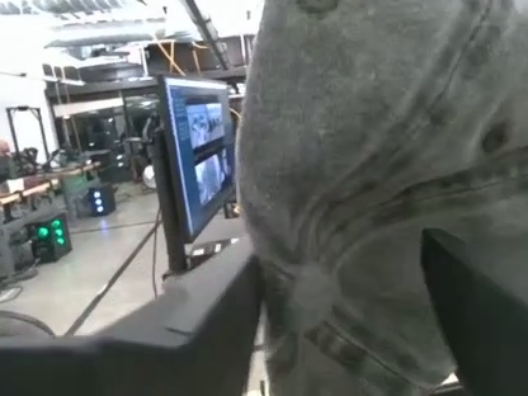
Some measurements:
Estimate the sideways and vertical offset of the hat at pixel [424, 130] from the gripper's line of sight.
A. right by 1.7 centimeters and down by 3.4 centimeters B. right by 1.7 centimeters and up by 3.4 centimeters
B.
